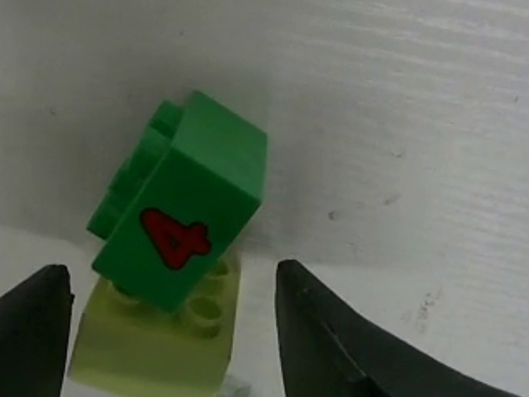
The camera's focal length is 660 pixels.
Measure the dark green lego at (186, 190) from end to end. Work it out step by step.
Actual size ≈ 4.2 cm
Edges: (123, 290), (235, 115)
Apparent size = √((235 − 123)² + (290 − 115)²) = 208 px
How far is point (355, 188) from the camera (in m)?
0.147
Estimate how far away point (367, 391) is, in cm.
7.6
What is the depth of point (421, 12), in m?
0.128
